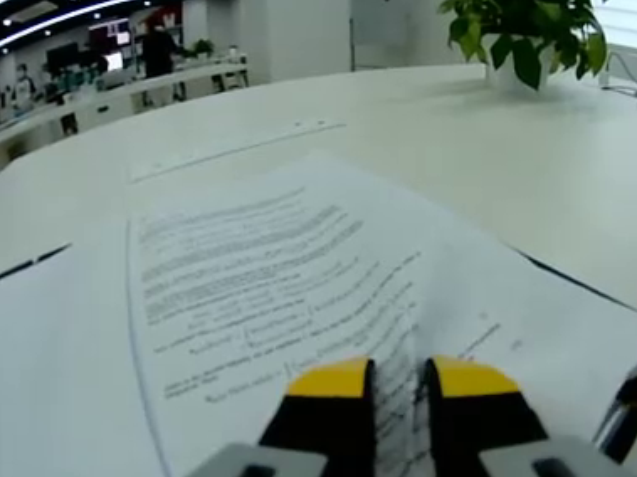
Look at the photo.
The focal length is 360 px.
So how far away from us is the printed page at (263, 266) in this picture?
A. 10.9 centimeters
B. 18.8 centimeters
B.
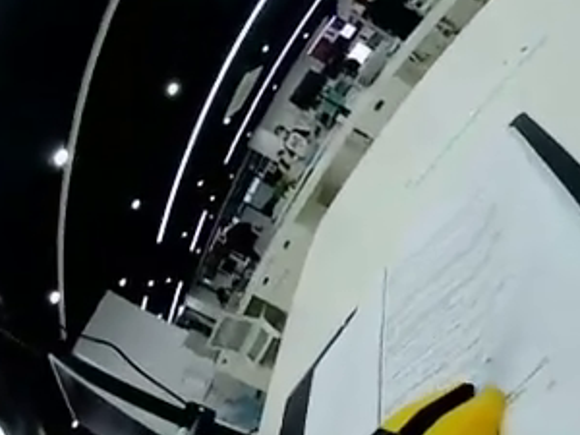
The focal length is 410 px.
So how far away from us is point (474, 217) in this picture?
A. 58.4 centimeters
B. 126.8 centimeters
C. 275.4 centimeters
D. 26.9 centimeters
D.
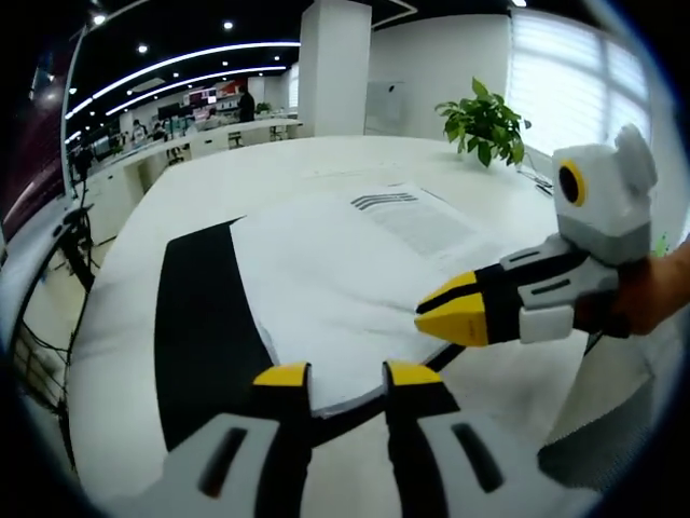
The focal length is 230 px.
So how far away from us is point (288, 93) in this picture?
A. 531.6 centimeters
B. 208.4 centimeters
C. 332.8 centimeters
A.
